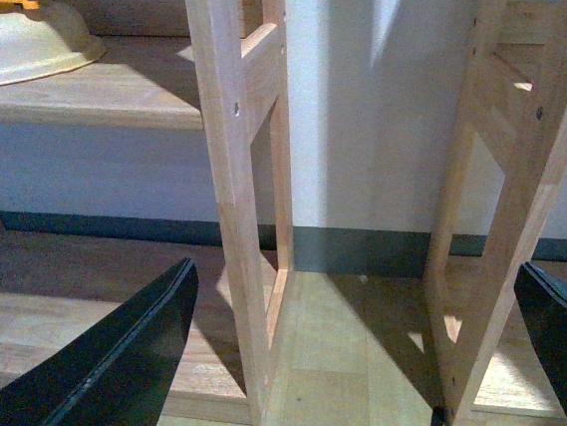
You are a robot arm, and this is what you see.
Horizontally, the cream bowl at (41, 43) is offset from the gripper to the left.
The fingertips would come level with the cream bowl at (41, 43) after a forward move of 13 in.
